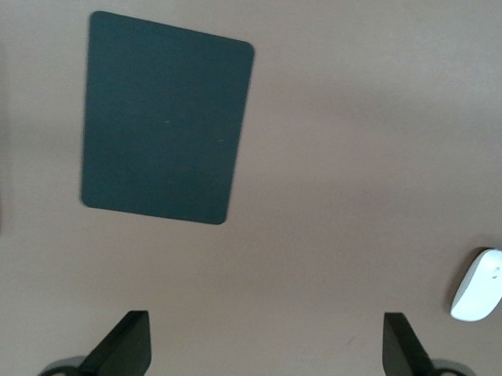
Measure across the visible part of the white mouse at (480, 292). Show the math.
Real span ≈ 11.0 cm
Edge pixels: (466, 321), (501, 251)
Span in pixels = √((501 − 466)² + (321 − 251)²) = 78 px
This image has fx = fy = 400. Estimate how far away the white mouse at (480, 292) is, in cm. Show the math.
Distance = focal length × real span ÷ span in pixels = 400 × 11.0 ÷ 78 = 56.4 cm
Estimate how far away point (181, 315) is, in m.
0.509
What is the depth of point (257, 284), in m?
0.508
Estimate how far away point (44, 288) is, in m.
0.473
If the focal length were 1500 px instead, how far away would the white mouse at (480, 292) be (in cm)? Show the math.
Distance = focal length × real span ÷ span in pixels = 1500 × 11.0 ÷ 78 = 211.5 cm
